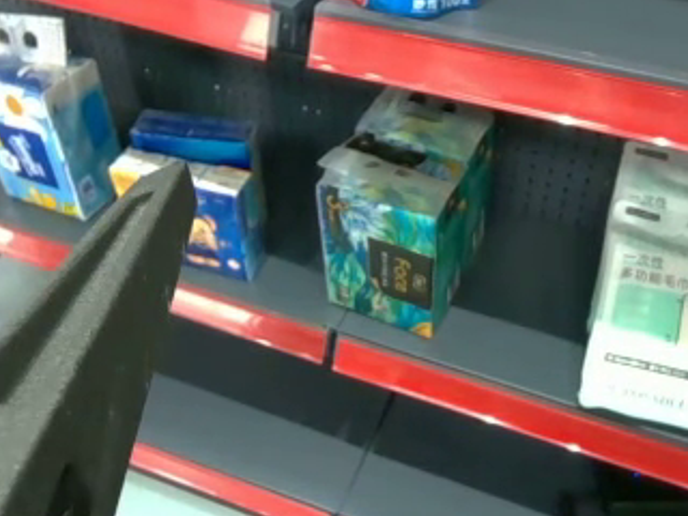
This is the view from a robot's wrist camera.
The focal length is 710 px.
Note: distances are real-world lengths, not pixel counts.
The distance of the spot at pixel [321, 59] from the spot at pixel [575, 435] is about 456 mm.
Of the spot at pixel [682, 514] and the spot at pixel [575, 435], nearest the camera position is the spot at pixel [575, 435].
Measured from the camera, the farther of the spot at pixel [297, 155] and the spot at pixel [321, 59] is the spot at pixel [297, 155].
When the spot at pixel [252, 196] and the spot at pixel [237, 497] are compared by camera distance, the farther is the spot at pixel [237, 497].
Looking through the camera, the spot at pixel [123, 41] is about 997 mm away.
